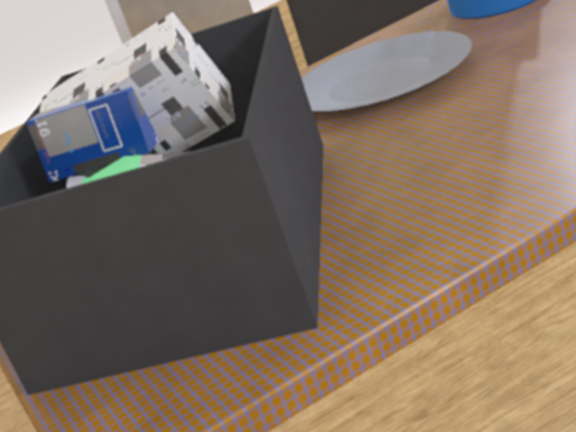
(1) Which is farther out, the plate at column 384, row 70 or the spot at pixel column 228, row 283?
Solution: the plate at column 384, row 70
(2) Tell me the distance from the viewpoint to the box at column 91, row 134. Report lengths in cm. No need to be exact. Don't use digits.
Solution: eighty-five centimetres
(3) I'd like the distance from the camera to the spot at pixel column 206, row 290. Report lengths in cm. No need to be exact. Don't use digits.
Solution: seventy-five centimetres
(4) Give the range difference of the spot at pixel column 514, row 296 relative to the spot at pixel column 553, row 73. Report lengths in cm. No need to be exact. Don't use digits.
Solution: one hundred thirty centimetres
